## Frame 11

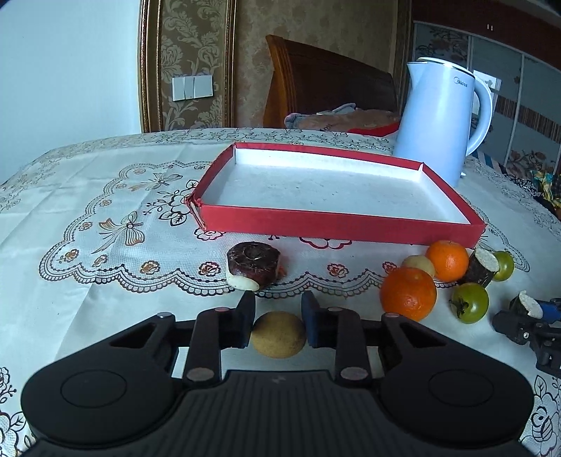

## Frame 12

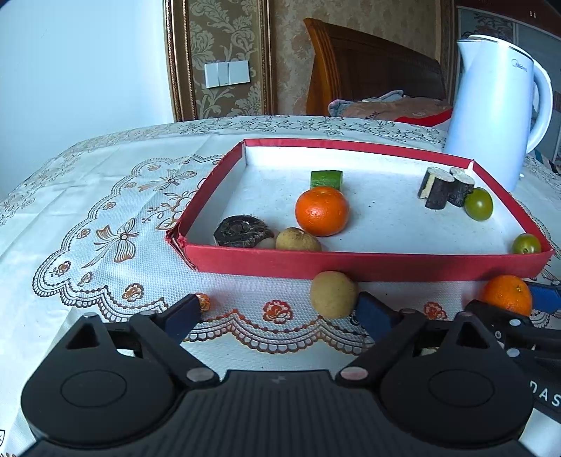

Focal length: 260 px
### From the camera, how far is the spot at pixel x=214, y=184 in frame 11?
0.301 meters

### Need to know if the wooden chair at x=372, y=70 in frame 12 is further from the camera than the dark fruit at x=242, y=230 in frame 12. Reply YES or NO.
YES

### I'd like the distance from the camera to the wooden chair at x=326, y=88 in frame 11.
1.352 meters

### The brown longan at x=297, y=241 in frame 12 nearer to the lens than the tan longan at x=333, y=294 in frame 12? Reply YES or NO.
NO

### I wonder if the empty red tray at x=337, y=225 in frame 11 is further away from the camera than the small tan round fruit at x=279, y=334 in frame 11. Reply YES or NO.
YES

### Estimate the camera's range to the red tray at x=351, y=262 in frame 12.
0.156 meters

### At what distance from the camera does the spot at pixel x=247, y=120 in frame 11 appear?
1.185 meters

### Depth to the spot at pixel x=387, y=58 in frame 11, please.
2.075 meters

